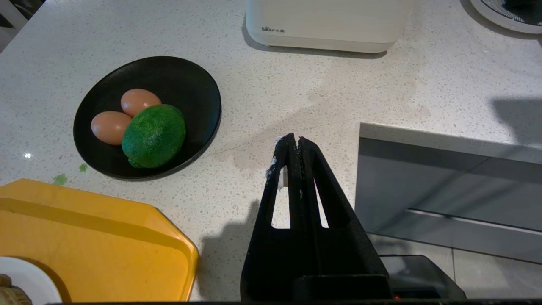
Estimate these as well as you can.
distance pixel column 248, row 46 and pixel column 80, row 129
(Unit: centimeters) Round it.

Approximately 28 centimeters.

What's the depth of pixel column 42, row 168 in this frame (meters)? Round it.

Approximately 0.38 meters.

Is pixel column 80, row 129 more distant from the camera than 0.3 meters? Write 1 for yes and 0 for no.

1

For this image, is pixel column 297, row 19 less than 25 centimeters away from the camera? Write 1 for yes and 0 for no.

0

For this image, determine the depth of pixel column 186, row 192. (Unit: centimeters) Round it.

Approximately 35 centimeters.

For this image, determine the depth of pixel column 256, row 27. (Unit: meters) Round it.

Approximately 0.41 meters.

